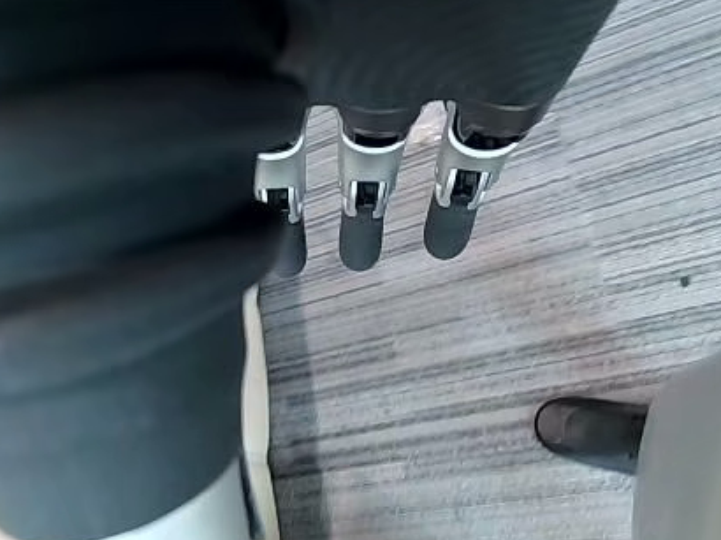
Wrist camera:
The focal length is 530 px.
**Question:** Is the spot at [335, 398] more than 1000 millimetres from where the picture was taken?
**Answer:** No.

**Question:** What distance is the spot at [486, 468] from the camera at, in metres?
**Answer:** 0.55 metres.

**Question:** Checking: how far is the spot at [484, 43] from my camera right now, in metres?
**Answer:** 0.07 metres.

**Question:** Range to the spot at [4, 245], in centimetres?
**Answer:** 4 centimetres.

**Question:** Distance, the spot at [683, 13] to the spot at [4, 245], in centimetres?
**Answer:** 71 centimetres.

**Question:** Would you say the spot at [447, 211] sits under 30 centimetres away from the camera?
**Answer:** Yes.

